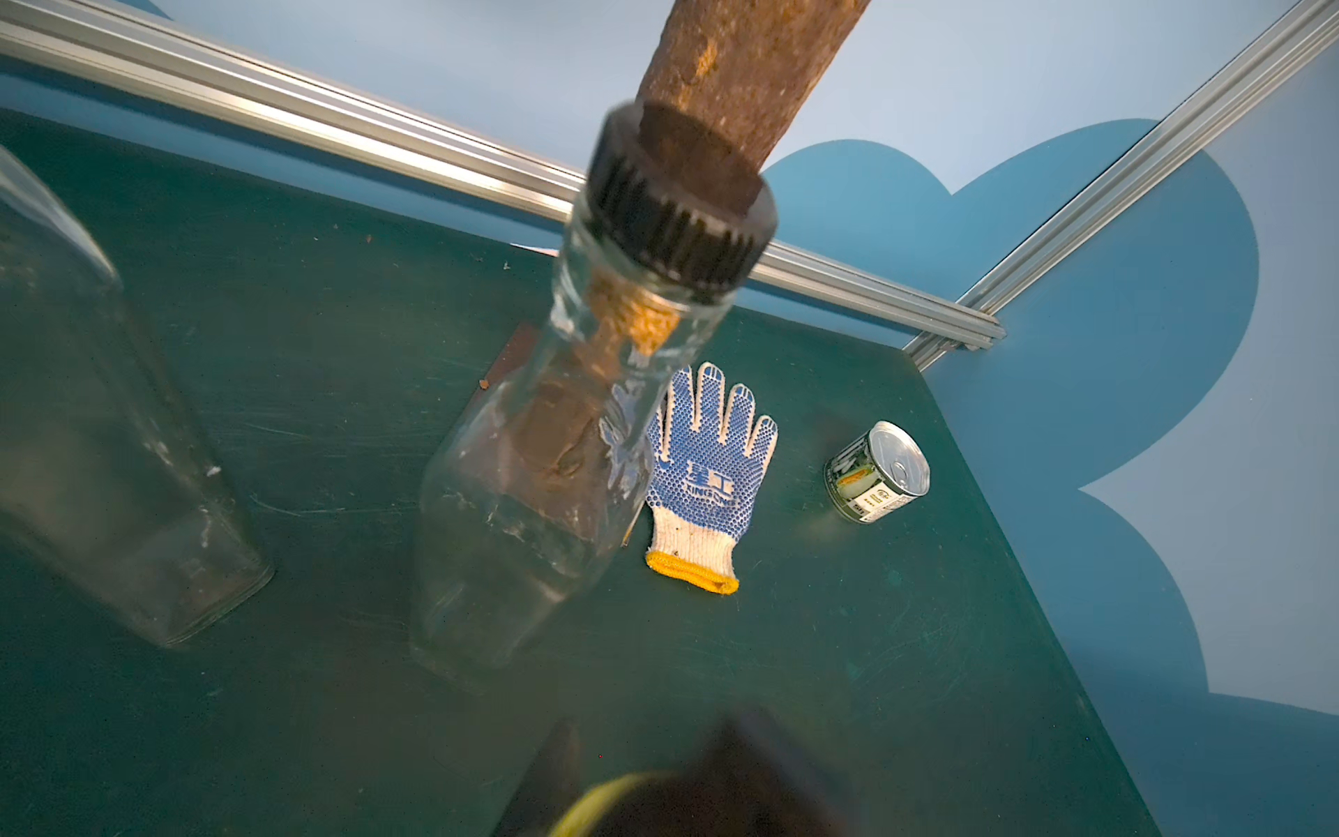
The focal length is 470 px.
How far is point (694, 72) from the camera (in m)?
0.151
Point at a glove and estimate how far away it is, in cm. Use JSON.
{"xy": [713, 457], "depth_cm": 39.5}
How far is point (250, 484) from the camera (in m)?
0.252
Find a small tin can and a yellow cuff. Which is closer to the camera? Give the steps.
Small tin can: pixel (876, 475), depth ≈ 41.5 cm
Yellow cuff: pixel (662, 562), depth ≈ 32.9 cm
Depths: 32.9 < 41.5
Answer: yellow cuff
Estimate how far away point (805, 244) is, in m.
0.508
